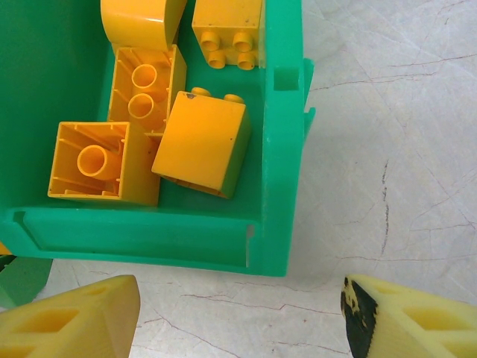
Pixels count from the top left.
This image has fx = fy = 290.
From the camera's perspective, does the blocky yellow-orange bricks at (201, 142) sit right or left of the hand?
Left.

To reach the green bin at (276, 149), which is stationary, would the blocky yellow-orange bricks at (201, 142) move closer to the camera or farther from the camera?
Closer.

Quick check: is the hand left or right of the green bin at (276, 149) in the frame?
Left.

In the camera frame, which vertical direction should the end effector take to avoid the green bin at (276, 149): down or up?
Down.

